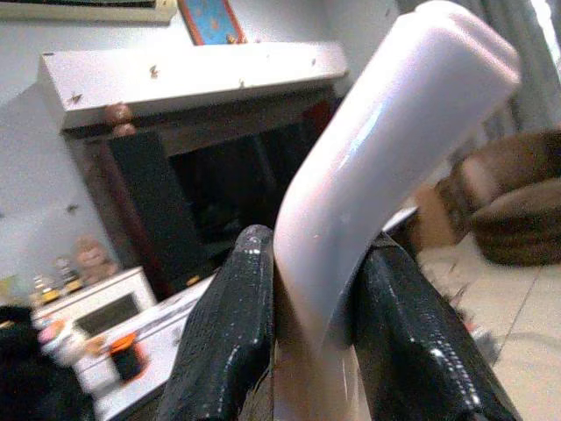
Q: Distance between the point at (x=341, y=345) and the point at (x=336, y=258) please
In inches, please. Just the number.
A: 0.9
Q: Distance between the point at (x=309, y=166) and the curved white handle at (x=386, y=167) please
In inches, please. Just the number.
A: 0.6
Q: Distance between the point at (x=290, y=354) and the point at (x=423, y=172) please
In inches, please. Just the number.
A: 1.9
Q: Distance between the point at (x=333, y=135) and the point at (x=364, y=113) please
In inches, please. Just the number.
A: 0.3
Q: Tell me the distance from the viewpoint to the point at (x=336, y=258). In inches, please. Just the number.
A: 2.8
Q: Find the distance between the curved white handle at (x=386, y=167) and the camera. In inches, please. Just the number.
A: 2.7
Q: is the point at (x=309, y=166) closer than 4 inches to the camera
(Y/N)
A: Y
